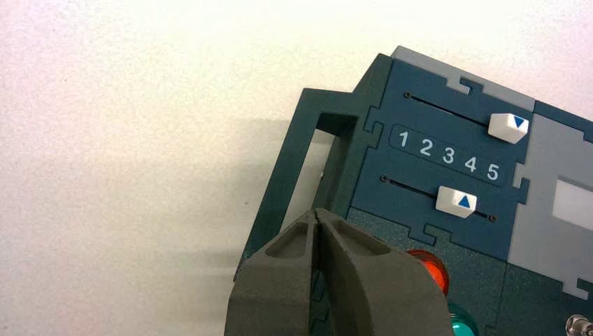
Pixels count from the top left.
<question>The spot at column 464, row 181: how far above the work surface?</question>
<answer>8.7 centimetres</answer>
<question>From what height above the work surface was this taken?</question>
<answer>25.4 centimetres</answer>
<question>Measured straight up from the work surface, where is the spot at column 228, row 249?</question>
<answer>0.0 centimetres</answer>
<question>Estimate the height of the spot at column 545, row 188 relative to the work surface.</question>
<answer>8.6 centimetres</answer>
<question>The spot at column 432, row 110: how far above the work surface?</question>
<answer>8.7 centimetres</answer>
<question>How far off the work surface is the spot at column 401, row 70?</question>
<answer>8.7 centimetres</answer>
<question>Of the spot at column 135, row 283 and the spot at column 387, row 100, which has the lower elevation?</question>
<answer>The spot at column 135, row 283</answer>
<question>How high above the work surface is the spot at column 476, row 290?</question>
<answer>8.7 centimetres</answer>
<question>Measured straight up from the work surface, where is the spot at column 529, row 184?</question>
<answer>8.7 centimetres</answer>
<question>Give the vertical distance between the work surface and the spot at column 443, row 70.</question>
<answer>8.7 centimetres</answer>
